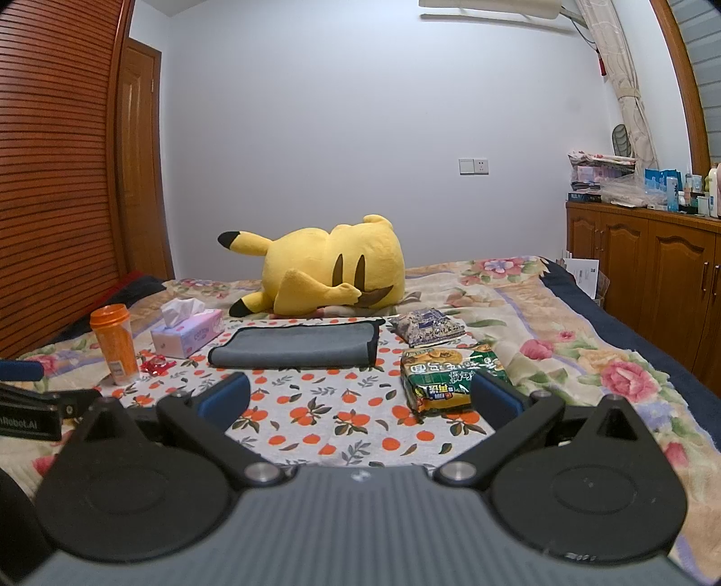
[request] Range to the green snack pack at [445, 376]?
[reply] approx. 41.9 centimeters
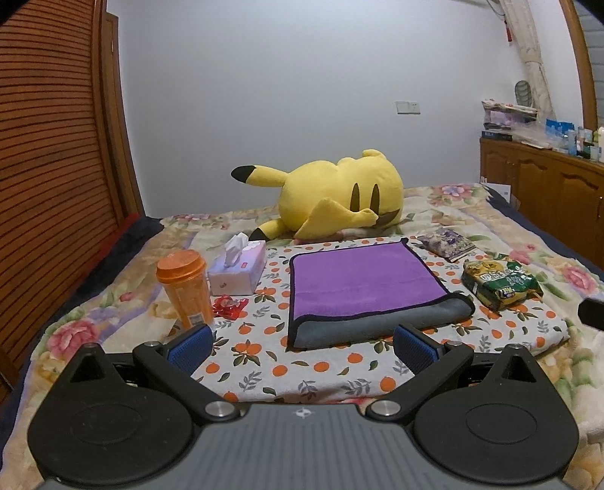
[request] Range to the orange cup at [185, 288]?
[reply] approx. 39.9 centimeters
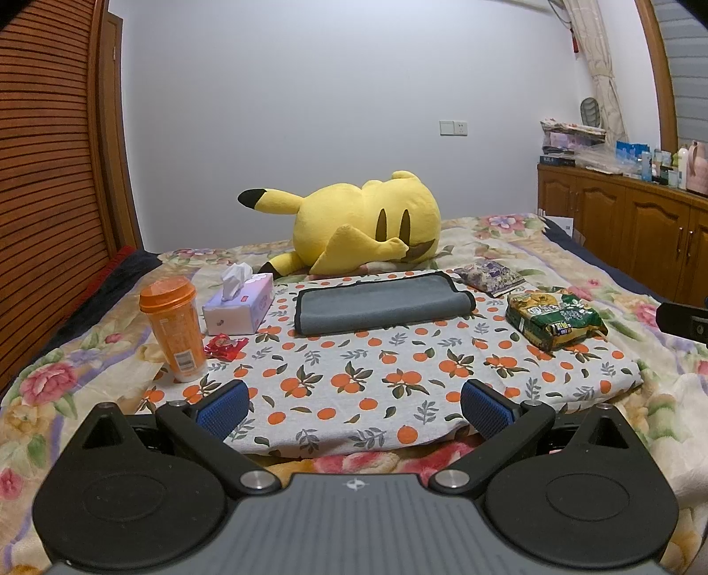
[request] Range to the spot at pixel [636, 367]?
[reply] approx. 34.5 centimeters
